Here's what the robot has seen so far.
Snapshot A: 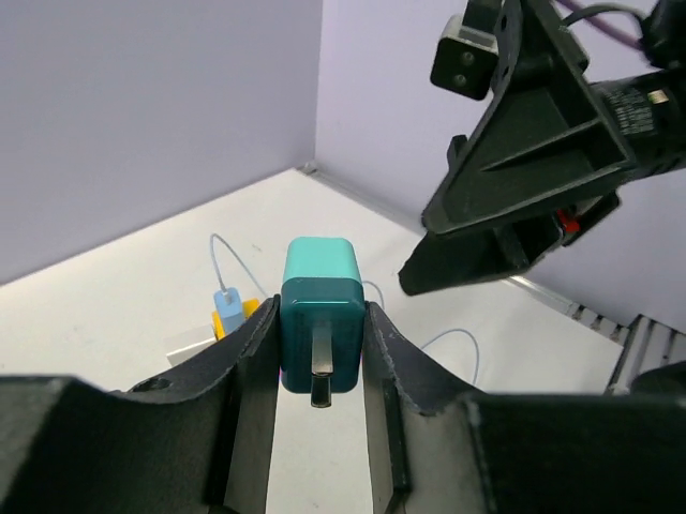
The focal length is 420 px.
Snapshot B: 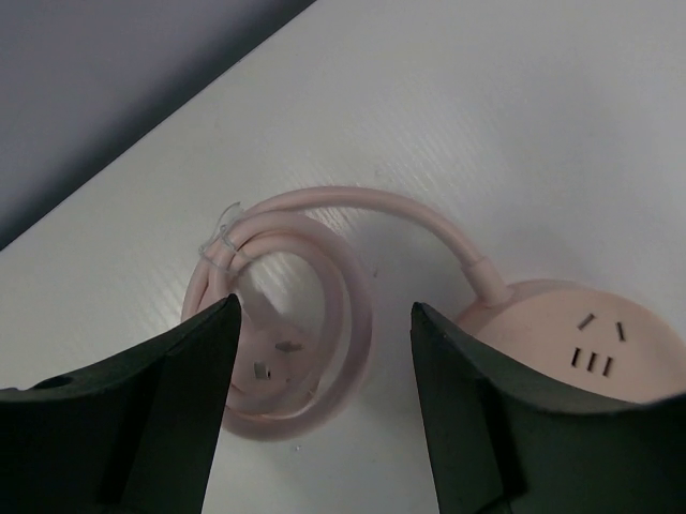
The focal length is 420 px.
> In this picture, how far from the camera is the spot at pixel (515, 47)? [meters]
Roughly 0.184 m.
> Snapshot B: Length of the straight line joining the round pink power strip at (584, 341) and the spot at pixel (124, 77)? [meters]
Roughly 0.219 m.
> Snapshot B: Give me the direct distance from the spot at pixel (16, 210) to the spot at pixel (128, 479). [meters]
Roughly 0.184 m.
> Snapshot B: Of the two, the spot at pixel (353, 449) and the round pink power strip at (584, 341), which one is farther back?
The spot at pixel (353, 449).
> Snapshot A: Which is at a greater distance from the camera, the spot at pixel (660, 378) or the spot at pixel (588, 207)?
The spot at pixel (660, 378).
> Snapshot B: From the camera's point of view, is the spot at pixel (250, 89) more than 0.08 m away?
Yes.
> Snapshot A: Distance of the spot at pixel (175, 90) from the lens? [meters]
Roughly 0.635 m.
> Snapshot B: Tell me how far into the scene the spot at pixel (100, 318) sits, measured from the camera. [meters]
Roughly 0.197 m.
